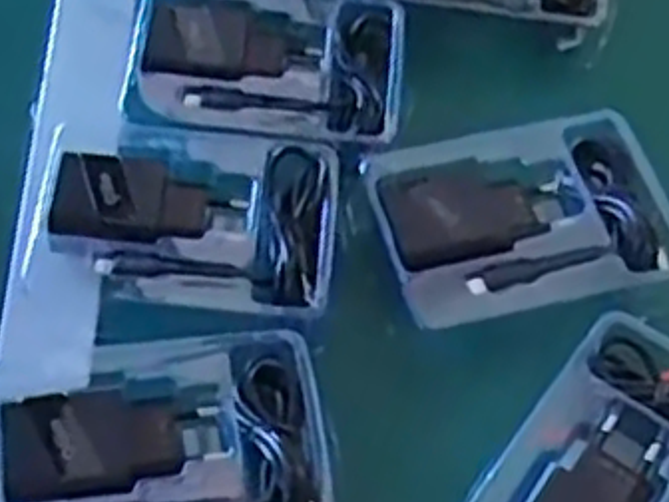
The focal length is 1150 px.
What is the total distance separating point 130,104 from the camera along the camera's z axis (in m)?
0.497

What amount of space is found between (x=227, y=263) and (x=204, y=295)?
0.70 inches

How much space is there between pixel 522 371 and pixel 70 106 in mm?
226

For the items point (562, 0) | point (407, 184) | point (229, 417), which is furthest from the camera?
point (562, 0)

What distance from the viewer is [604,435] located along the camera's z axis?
17.41 inches

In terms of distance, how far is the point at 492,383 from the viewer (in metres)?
0.467

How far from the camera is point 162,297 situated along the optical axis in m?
0.450

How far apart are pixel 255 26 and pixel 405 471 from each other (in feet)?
0.713

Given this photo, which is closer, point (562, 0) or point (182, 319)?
point (182, 319)

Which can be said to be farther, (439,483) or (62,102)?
(62,102)

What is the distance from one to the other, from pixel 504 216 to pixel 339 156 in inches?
2.97

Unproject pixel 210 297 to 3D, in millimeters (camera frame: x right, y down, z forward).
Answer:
(-49, 18, 452)

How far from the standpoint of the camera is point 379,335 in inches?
18.86

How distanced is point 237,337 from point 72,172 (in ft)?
0.339

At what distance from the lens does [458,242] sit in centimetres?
46.4

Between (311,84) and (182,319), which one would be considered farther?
(311,84)

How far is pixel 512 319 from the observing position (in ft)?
1.533

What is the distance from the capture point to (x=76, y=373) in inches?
17.22

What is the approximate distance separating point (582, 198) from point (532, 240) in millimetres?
39

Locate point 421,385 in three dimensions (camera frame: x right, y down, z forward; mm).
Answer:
(35, 54, 466)

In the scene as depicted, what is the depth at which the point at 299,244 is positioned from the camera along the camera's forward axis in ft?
1.570

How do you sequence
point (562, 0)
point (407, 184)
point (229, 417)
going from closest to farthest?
1. point (229, 417)
2. point (407, 184)
3. point (562, 0)

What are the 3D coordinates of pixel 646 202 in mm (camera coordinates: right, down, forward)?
(131, -20, 492)
